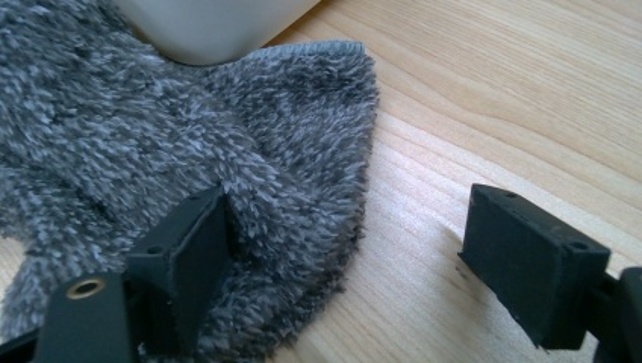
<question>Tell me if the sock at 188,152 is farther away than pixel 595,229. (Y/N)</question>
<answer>N.</answer>
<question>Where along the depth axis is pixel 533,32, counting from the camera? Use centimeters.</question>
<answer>15.6 cm.</answer>
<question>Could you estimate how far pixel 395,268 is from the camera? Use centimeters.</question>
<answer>Depth: 11.2 cm.</answer>
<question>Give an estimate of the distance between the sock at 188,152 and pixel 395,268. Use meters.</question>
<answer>Around 0.076 m, point to point.</answer>
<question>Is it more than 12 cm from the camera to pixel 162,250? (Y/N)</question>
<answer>N.</answer>
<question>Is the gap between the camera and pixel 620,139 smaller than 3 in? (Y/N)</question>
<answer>N.</answer>
